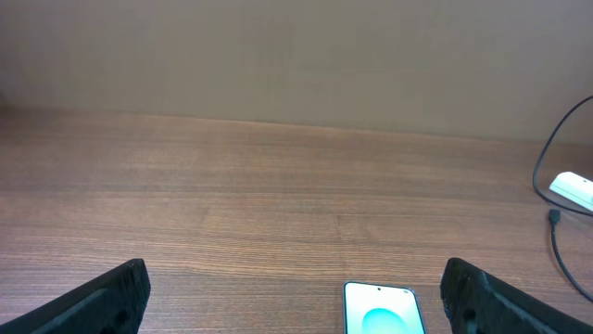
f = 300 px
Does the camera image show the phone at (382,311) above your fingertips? no
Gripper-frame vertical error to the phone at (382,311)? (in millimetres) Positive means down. 161
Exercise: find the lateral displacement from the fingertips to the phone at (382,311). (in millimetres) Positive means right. 77
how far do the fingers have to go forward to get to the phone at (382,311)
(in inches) 4.5
